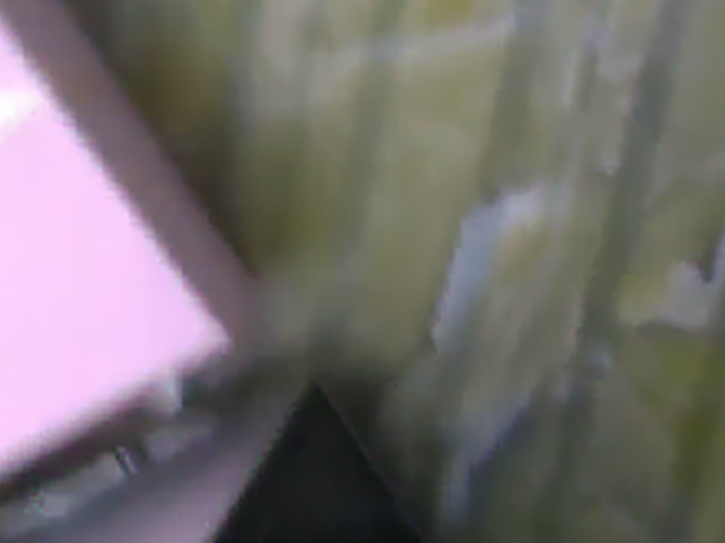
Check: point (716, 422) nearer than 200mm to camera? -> no
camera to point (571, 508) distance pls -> 470mm or so.
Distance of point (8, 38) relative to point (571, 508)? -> Around 215mm.
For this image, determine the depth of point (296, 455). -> Looks like 394mm.
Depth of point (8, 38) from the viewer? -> Estimated at 385mm.
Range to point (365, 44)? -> Estimated at 445mm.
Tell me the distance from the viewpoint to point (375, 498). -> It's roughly 431mm from the lens.
